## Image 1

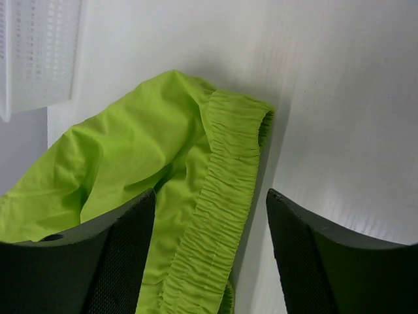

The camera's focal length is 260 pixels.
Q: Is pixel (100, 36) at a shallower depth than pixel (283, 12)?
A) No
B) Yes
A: A
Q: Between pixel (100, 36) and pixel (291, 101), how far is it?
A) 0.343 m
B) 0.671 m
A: A
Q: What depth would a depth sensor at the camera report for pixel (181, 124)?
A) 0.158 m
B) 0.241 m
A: B
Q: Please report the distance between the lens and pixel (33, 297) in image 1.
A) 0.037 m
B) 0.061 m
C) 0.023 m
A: B
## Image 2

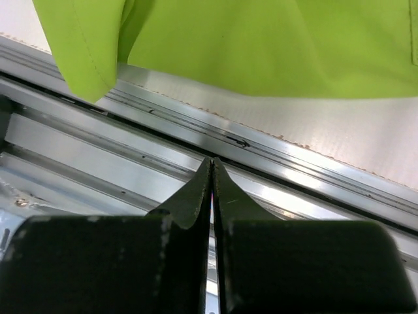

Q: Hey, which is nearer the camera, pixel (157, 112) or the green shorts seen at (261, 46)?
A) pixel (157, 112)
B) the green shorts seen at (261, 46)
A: B
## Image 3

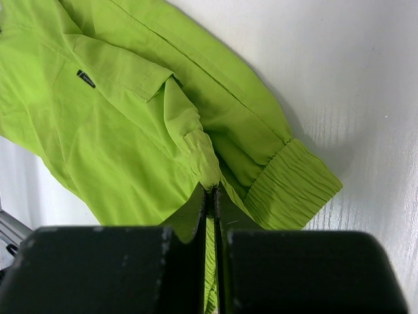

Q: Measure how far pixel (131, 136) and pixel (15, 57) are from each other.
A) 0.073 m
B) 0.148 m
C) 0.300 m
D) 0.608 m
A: C
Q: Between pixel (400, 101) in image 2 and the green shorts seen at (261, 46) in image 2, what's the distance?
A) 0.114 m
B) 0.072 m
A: A
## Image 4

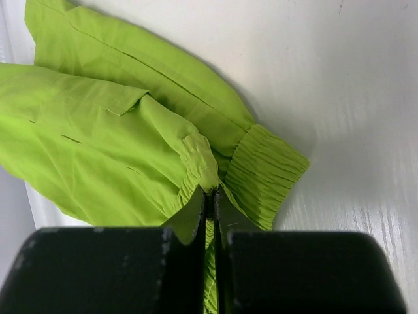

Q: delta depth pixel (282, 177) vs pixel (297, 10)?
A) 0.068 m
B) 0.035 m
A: B
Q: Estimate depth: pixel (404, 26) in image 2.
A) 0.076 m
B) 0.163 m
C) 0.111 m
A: B
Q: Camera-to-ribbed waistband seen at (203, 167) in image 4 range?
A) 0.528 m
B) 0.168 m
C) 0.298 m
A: B
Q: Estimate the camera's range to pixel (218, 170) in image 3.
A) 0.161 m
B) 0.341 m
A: A
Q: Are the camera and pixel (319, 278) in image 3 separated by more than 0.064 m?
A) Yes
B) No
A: B
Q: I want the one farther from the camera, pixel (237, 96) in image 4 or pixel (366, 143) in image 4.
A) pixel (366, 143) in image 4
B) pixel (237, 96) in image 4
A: B
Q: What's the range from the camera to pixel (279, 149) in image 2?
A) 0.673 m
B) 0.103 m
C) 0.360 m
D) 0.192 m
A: D
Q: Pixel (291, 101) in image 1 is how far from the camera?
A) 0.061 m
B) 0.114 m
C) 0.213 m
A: C
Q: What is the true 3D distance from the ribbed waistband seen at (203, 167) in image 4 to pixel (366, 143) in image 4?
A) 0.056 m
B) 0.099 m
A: B
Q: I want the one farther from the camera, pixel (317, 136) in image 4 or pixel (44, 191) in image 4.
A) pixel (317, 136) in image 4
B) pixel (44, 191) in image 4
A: B
